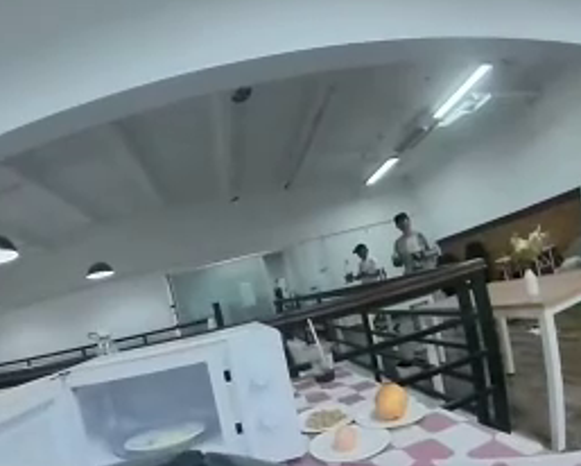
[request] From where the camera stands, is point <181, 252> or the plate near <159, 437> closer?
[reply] The plate near <159, 437>
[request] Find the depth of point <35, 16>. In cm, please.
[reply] 142.3 cm
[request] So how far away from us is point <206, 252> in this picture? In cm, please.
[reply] 475.7 cm
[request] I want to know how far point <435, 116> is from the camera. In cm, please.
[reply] 441.2 cm
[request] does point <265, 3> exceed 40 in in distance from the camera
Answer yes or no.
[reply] Yes
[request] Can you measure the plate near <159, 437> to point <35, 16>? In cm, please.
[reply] 218.7 cm
